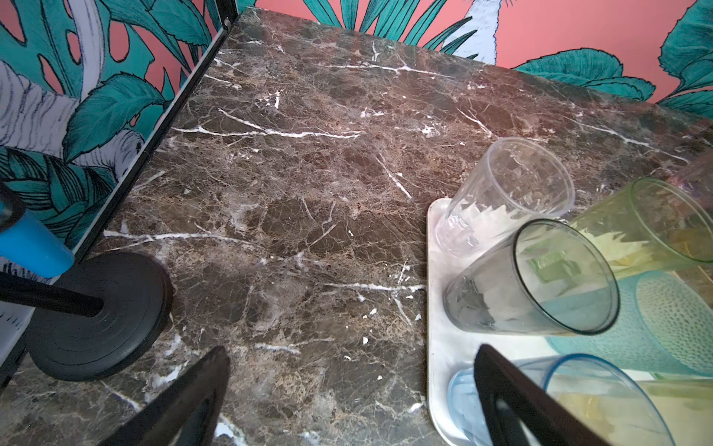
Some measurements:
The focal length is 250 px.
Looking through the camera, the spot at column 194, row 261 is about 294 millimetres away.
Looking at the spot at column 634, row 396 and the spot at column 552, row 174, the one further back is the spot at column 552, row 174.
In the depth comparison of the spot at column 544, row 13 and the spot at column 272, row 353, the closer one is the spot at column 272, row 353.
